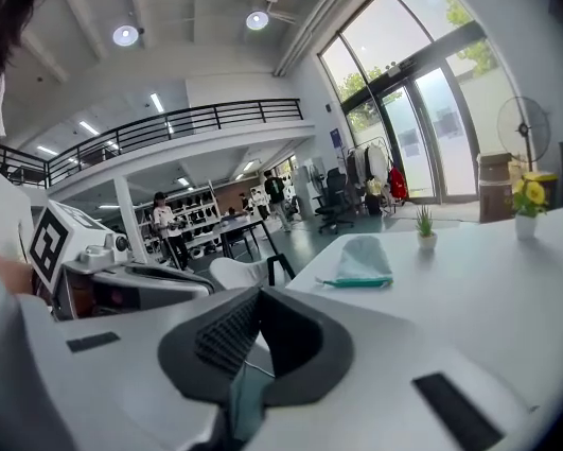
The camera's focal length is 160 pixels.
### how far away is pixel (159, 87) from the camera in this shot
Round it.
About 2.5 metres.

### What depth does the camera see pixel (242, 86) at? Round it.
About 3.4 metres.

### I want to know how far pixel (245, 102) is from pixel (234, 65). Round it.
About 1.3 metres.

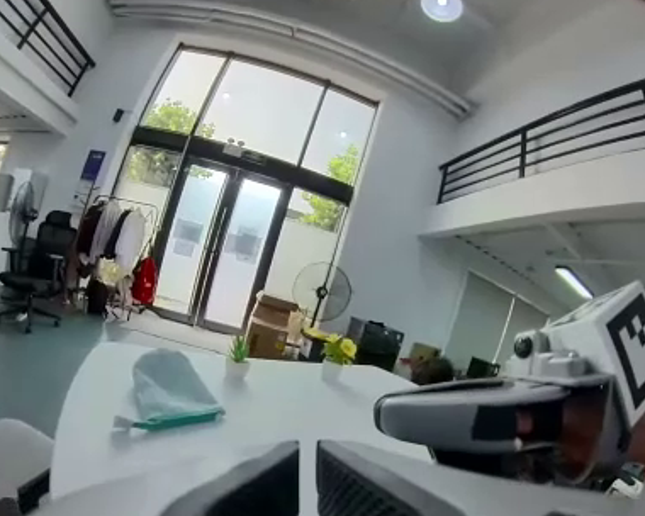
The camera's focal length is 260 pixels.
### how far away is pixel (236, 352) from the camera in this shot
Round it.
About 0.6 metres.

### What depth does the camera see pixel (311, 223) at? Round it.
About 3.9 metres.

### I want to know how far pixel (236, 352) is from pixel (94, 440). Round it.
About 0.4 metres.

